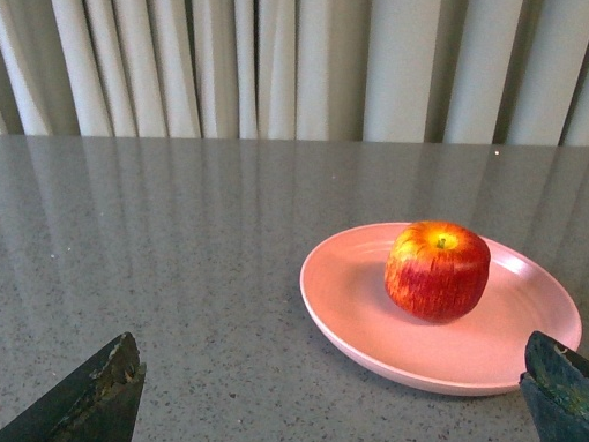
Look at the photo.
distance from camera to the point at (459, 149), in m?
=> Close to 0.729 m.
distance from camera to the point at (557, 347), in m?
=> Close to 0.089 m.
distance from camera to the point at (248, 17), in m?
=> Close to 0.647 m.
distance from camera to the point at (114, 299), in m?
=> Close to 0.360 m.
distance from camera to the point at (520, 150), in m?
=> Close to 0.734 m.
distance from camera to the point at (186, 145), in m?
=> Close to 0.711 m.
